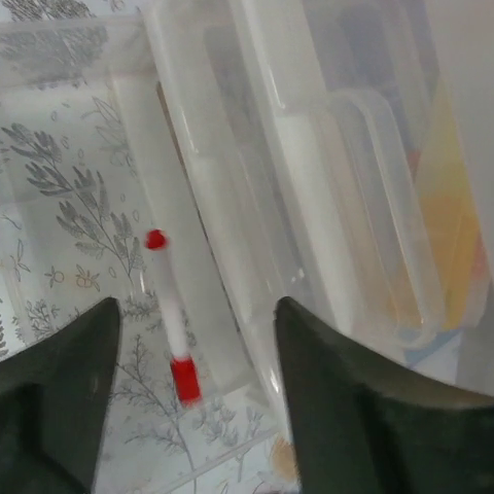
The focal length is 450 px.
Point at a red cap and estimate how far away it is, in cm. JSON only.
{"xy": [183, 371], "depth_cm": 27.6}
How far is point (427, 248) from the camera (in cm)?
14.0
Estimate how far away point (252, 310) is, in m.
0.215
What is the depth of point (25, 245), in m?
0.241
